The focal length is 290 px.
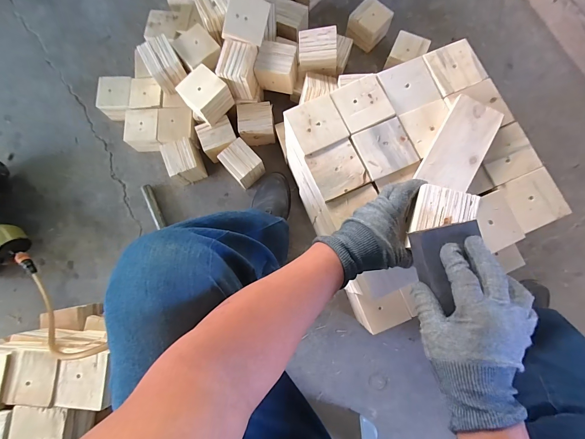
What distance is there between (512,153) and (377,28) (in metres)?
0.552

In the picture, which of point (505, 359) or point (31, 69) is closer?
point (505, 359)

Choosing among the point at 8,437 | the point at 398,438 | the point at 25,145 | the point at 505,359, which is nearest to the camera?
the point at 505,359

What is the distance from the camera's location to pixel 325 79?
730 millimetres

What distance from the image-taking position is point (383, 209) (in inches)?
15.60

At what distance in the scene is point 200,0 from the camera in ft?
2.406

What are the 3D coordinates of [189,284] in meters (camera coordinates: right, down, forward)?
(-0.105, 0.066, 0.295)

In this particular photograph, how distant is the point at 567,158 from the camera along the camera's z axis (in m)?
0.784

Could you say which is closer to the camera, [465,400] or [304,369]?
[465,400]

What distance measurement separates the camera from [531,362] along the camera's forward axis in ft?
1.668

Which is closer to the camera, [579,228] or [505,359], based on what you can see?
[505,359]

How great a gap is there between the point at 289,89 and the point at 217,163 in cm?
28.1

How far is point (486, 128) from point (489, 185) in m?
0.097

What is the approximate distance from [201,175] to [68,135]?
488 mm

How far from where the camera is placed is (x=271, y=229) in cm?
62.2

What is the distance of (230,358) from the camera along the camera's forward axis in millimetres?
242

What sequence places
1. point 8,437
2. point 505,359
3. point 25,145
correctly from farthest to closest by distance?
point 25,145 > point 8,437 > point 505,359

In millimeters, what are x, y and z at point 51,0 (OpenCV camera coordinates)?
(-849, -773, 1017)

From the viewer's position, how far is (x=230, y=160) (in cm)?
73.4

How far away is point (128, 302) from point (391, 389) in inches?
27.22

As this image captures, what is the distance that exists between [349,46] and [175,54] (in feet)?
1.521

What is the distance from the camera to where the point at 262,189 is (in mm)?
765

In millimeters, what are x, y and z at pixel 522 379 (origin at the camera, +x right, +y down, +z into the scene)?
(367, 256, 461)
